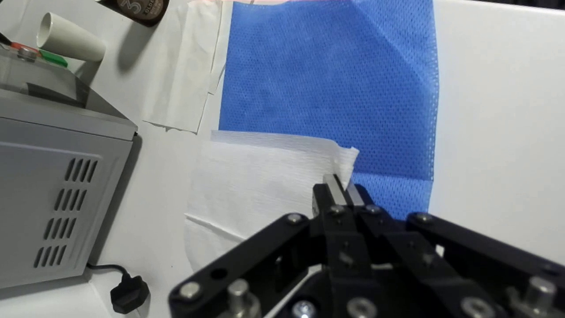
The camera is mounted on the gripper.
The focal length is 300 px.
Operator: At what distance from the camera does the microwave at [57, 194] appear?
Options: 45 cm | 22 cm
Robot: 45 cm
Operator: Tell me the distance from the viewpoint to the spot at [295, 27].
Options: 6 cm | 10 cm | 19 cm | 35 cm
Robot: 35 cm
Operator: Could you tell me how far apart the spot at [84, 12] and the microwave at [57, 194] really are?
Options: 103 cm | 422 cm | 209 cm | 51 cm
Robot: 51 cm
Operator: Let me know the depth of the spot at [34, 214].
Options: 22 cm | 44 cm
Robot: 44 cm
Operator: What's the depth to the spot at [154, 105]?
Options: 50 cm | 82 cm
Robot: 50 cm
Operator: Tell me how far into the scene the spot at [163, 263] sits, measured from the camera.
Options: 73 cm | 45 cm | 119 cm | 193 cm
Robot: 45 cm
Operator: distance camera the spot at [500, 85]
Options: 24 cm | 125 cm | 41 cm | 72 cm
Robot: 24 cm
